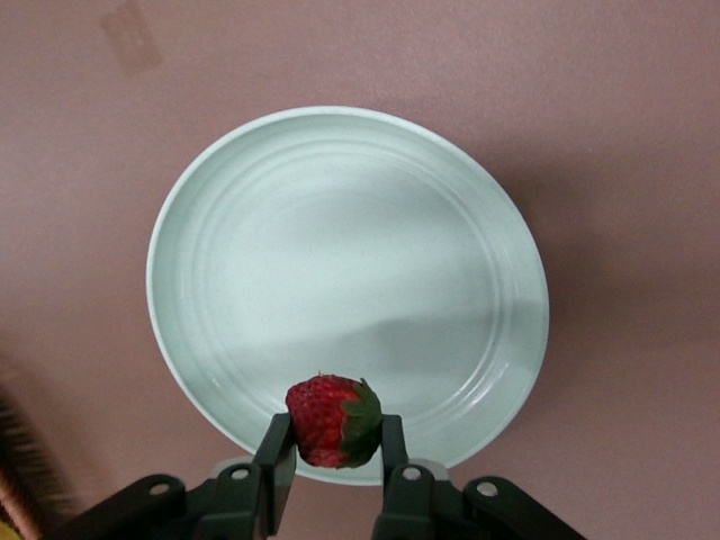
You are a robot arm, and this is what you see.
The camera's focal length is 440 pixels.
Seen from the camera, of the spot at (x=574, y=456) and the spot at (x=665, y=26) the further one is the spot at (x=574, y=456).
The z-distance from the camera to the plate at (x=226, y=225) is 23 cm.
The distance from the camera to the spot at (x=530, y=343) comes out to 20 cm.
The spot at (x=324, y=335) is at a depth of 24 cm.
